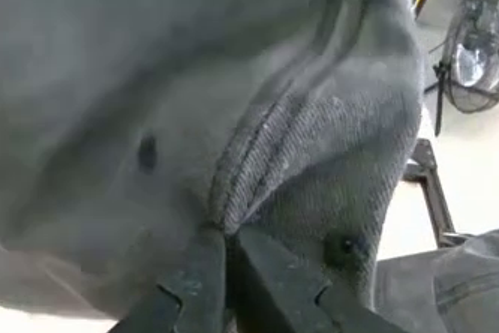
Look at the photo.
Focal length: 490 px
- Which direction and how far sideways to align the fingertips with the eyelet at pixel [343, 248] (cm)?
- right by 2.8 cm
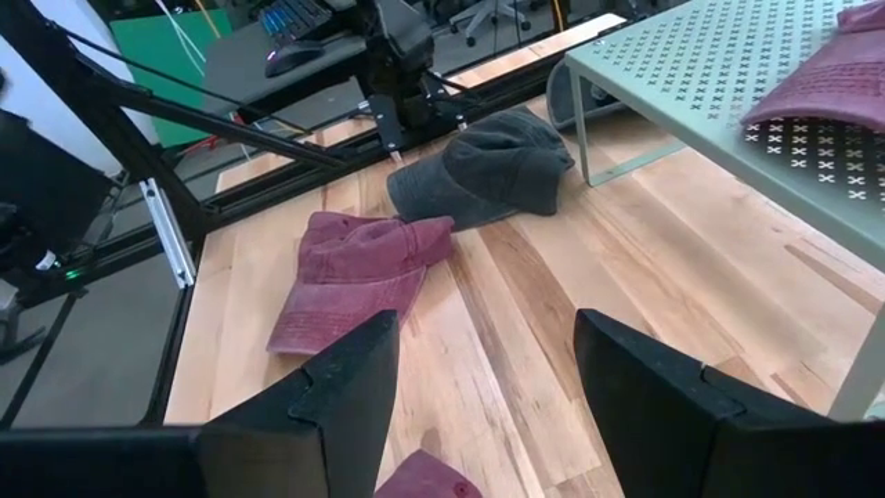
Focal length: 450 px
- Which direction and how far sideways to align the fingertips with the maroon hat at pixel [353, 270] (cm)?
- left by 10.7 cm
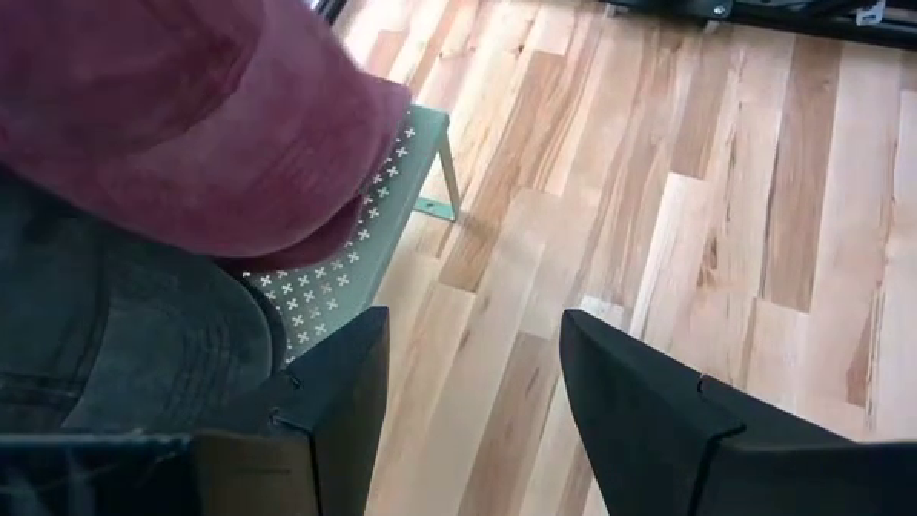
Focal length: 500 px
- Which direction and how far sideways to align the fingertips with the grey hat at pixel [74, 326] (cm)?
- left by 16.1 cm
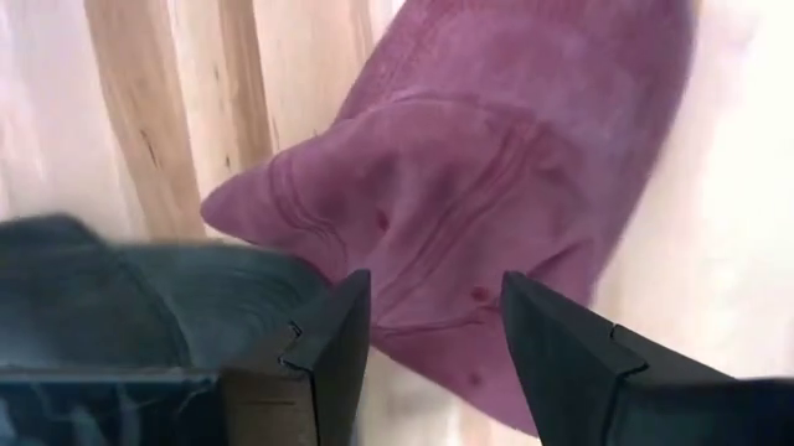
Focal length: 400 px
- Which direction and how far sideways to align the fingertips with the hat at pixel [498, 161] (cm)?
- right by 2.6 cm
